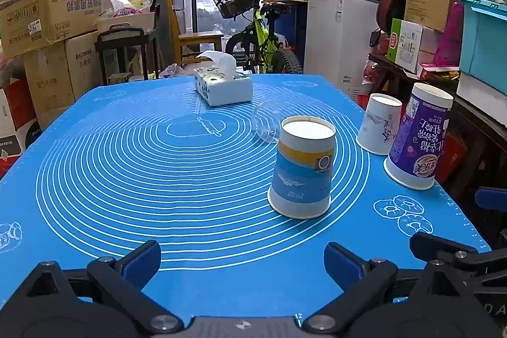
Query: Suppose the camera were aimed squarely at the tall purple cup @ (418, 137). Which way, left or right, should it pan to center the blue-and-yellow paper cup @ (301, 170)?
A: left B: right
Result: A
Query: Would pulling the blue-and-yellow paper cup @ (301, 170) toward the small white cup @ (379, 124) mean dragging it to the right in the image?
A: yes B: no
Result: A
